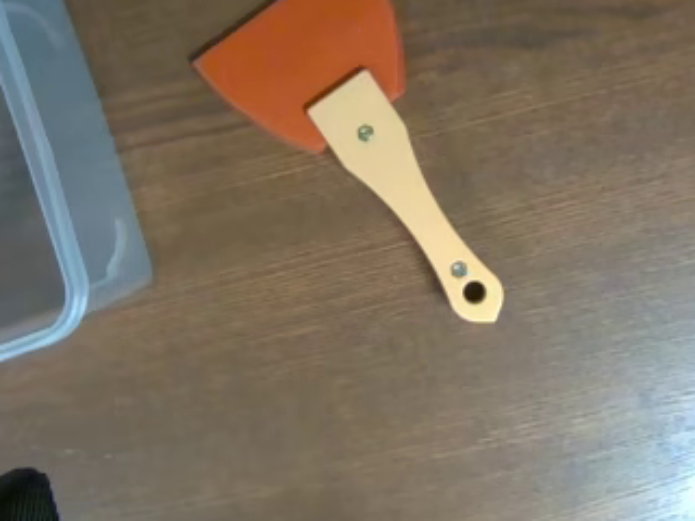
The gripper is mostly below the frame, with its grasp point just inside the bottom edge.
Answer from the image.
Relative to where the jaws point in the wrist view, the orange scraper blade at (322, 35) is 2.4 cm up.
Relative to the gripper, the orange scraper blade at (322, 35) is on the left.
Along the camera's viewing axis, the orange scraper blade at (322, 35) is 33.1 cm out.
